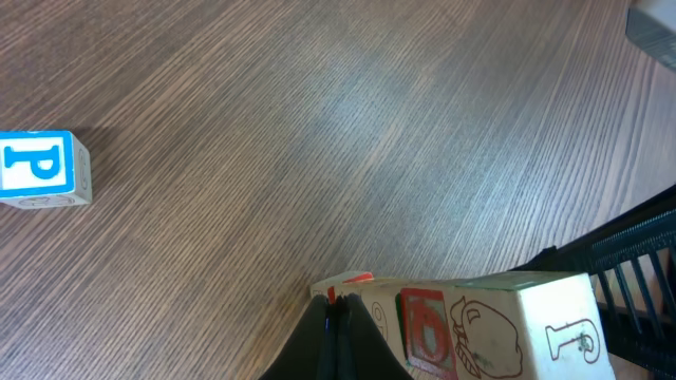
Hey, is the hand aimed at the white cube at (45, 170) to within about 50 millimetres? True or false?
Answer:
false
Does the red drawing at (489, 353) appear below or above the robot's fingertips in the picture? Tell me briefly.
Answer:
The red drawing at (489, 353) appears below the robot's fingertips in the picture.
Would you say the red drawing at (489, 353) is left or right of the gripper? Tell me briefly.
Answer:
right
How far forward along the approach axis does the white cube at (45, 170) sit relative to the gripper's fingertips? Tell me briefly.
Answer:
68 millimetres forward.
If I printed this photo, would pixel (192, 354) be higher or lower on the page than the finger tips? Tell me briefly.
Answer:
In the photo, pixel (192, 354) appears lower than the finger tips.
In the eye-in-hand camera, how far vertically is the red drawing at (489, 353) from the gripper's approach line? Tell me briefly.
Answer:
9 millimetres down.
